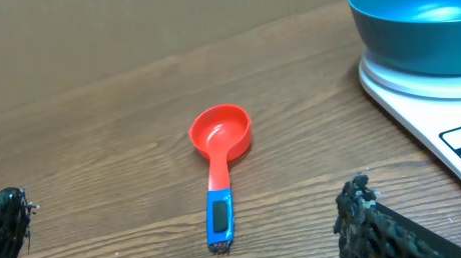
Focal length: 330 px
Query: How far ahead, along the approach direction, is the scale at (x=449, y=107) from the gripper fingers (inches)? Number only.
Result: 6.5
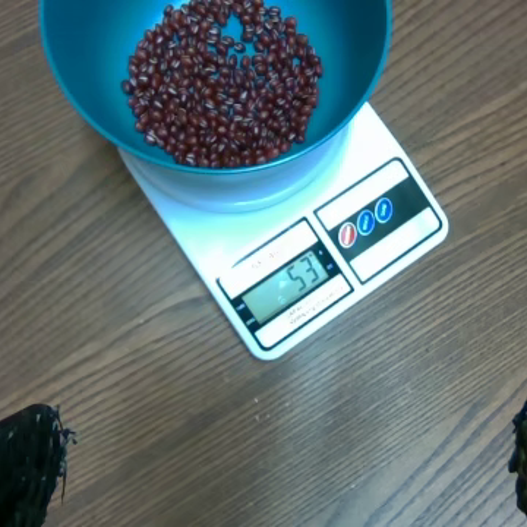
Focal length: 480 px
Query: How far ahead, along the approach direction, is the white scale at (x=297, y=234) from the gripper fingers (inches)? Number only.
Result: 7.9
